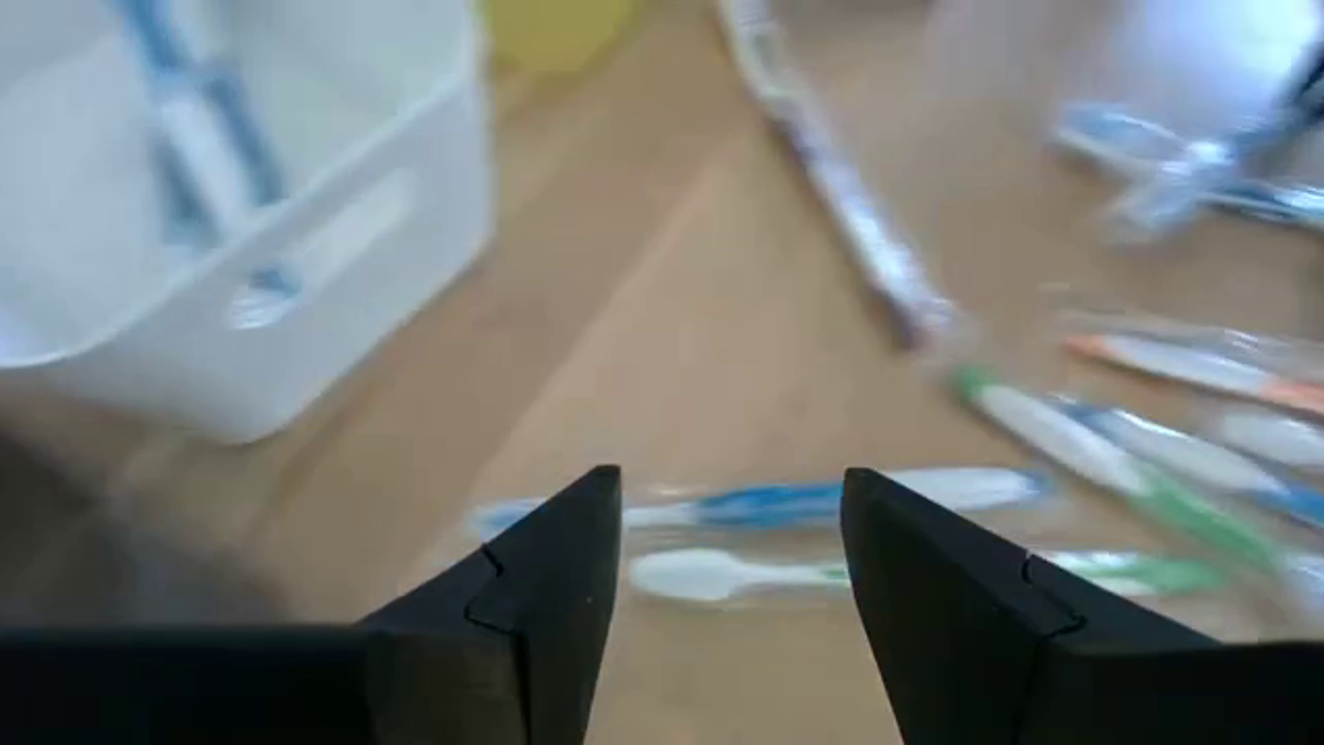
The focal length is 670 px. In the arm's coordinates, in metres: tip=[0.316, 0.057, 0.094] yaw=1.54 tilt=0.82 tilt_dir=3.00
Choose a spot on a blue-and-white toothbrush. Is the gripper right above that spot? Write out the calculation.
Blue-and-white toothbrush: pixel (778, 505)
Going straight down, the gripper lands at: (665, 591)
Error right in the image ≈ 0.033 m
Error up in the image ≈ 0.025 m
Image right, in the arm's axes = (cos(yaw), sin(yaw)) = (cos(1.54), sin(1.54)) = (0.031, 1.000)
Image up, in the arm's axes = (-sin(yaw), cos(yaw)) = (-1.000, 0.031)
Move = error right × image right + error up × image up = 0.033 × (0.031, 1.000) + 0.025 × (-1.000, 0.031) = (-0.024, 0.034) m
New position = tip + move = (0.316, 0.057) + (-0.024, 0.034) = (0.292, 0.091) m
Length of the move = √((-0.024)² + 0.034²) = 0.042 m
Lined up (within 0.02 m)? 0.042 ≥ 0.02, so no
